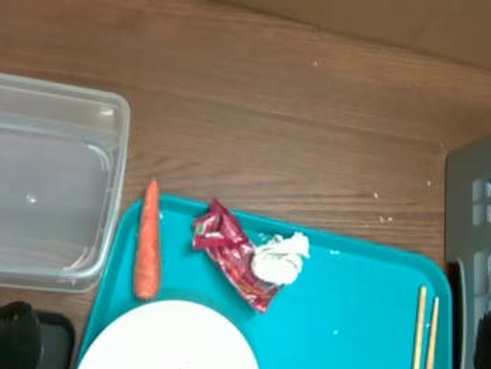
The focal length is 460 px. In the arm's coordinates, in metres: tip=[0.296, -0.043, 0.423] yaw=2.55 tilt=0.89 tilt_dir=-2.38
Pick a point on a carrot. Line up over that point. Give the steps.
Carrot: at (147, 274)
Where the gripper would land: (150, 352)
Offset right in the picture ≈ -0.011 m
Offset up in the picture ≈ 0.074 m
Picture right, in the arm's axes = (cos(yaw), sin(yaw)) = (cos(2.55), sin(2.55)) = (-0.830, 0.558)
Picture up, in the arm's axes = (-sin(yaw), cos(yaw)) = (-0.558, -0.830)
Move = offset right × picture right + offset up × picture up = -0.011 × (-0.830, 0.558) + 0.074 × (-0.558, -0.830) = (-0.032, -0.068) m
Goal = tip + move = (0.296, -0.043) + (-0.032, -0.068) = (0.264, -0.111) m
Length of the move = √((-0.032)² + (-0.068)²) = 0.075 m
Already lined up (within 0.02 m)? 0.075 ≥ 0.02, so no
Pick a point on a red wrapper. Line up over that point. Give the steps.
Red wrapper: at (222, 239)
Where the gripper would land: (150, 352)
Offset right in the picture ≈ 0.066 m
Offset up in the picture ≈ 0.118 m
Picture right, in the arm's axes = (cos(yaw), sin(yaw)) = (cos(2.55), sin(2.55)) = (-0.830, 0.558)
Picture up, in the arm's axes = (-sin(yaw), cos(yaw)) = (-0.558, -0.830)
Move = offset right × picture right + offset up × picture up = 0.066 × (-0.830, 0.558) + 0.118 × (-0.558, -0.830) = (-0.121, -0.061) m
Goal = tip + move = (0.296, -0.043) + (-0.121, -0.061) = (0.175, -0.104) m
Length of the move = √((-0.121)² + (-0.061)²) = 0.136 m
Already lined up (within 0.02 m)? 0.136 ≥ 0.02, so no
